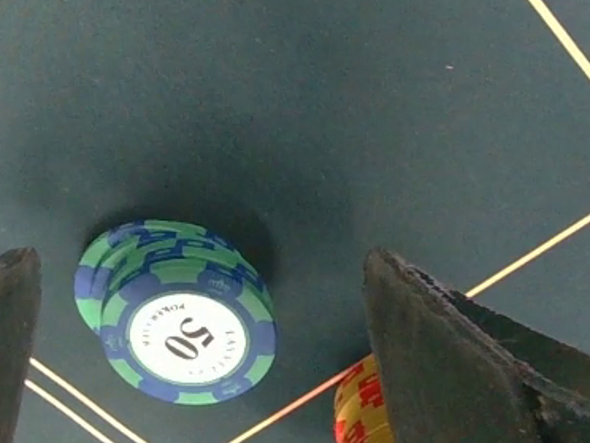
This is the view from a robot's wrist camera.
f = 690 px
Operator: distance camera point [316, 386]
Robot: Roughly 8 in
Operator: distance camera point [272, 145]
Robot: Roughly 6 in
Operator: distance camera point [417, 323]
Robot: Roughly 5 in
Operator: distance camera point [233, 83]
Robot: Roughly 6 in
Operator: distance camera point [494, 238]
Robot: Roughly 7 in
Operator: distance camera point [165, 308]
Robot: Roughly 6 in
